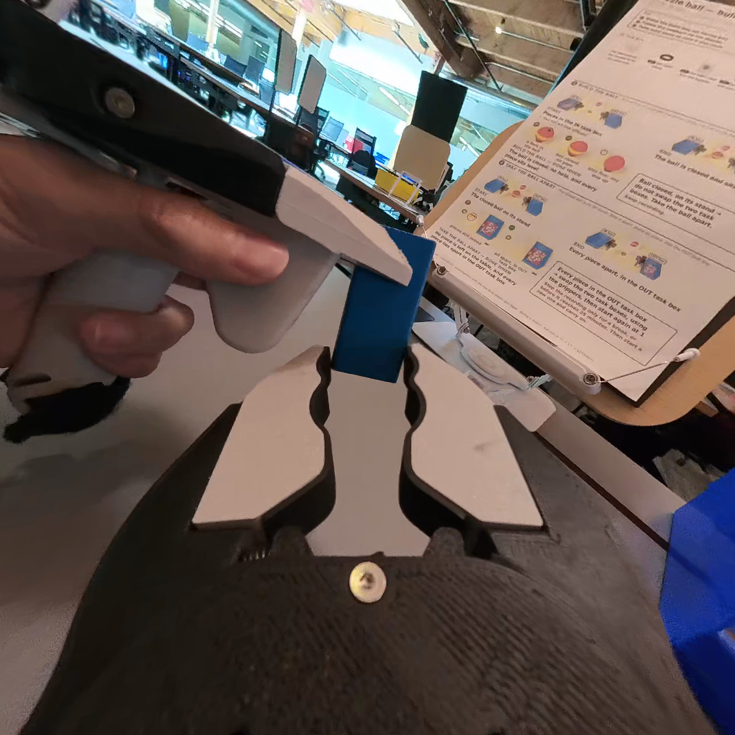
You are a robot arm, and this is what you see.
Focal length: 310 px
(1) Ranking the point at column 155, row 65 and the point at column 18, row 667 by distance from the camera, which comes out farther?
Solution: The point at column 155, row 65
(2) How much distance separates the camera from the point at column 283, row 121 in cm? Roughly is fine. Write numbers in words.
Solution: Two hundred seventy-three centimetres
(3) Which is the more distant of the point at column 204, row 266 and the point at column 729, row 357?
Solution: The point at column 729, row 357
